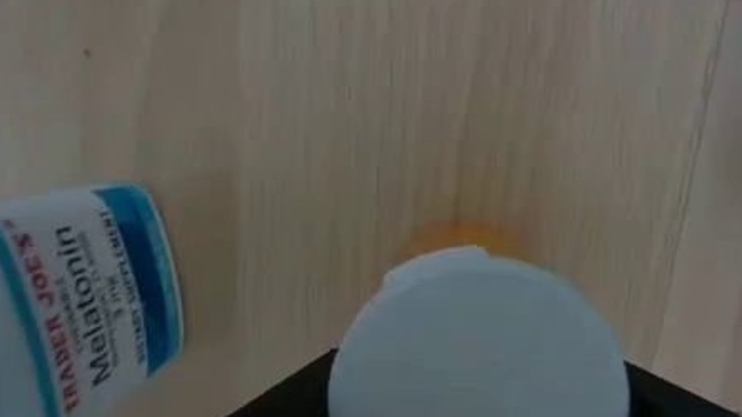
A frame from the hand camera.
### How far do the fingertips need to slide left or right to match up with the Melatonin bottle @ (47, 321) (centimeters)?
Probably 7.8 cm left.

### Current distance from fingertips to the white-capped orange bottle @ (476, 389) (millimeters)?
About 31 mm straight-line.

